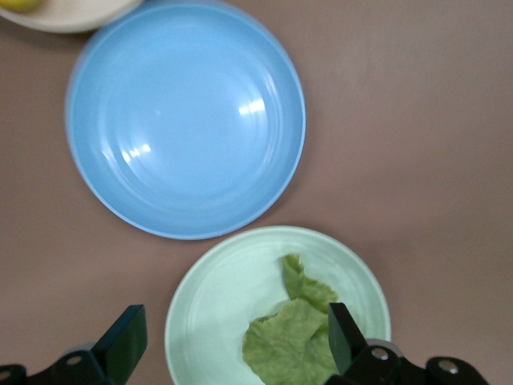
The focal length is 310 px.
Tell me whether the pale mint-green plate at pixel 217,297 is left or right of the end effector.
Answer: left
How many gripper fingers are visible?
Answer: Two
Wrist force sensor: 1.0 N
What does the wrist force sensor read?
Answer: The wrist force sensor reads 1.0 N.
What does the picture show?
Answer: A robot gripper is over a brown surface with an empty blue plate, a pale green plate holding a leafy green item, and part of an off-white plate at the top left.
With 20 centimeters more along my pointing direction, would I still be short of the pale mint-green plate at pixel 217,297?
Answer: no
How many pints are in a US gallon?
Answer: There are 8 pints in a US gallon.
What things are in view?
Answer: Blue plate, pale green plate, leafy greens, part of an off-white plate, a yellowish item, black gripper fingers
